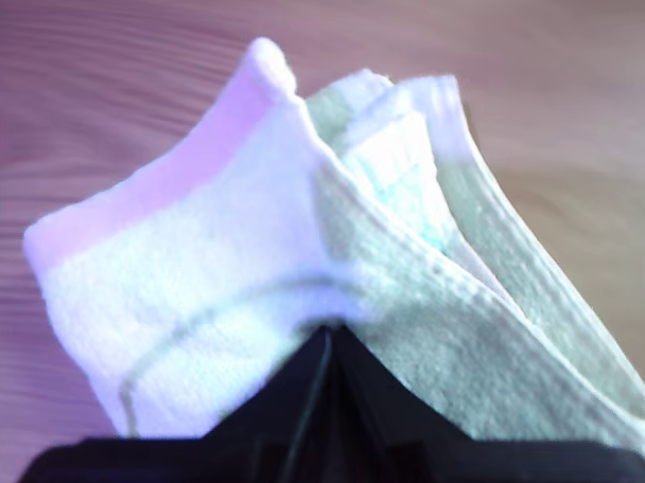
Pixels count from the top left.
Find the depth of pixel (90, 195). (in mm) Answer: 153
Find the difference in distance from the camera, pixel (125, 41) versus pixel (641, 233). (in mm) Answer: 22
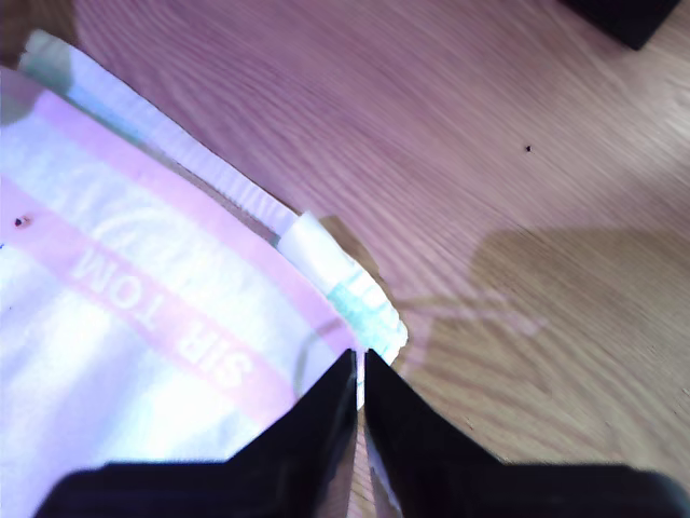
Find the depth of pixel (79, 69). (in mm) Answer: 235
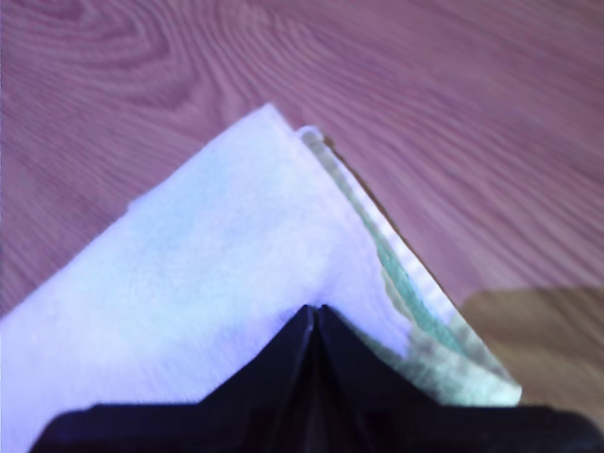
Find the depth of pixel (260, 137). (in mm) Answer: 167
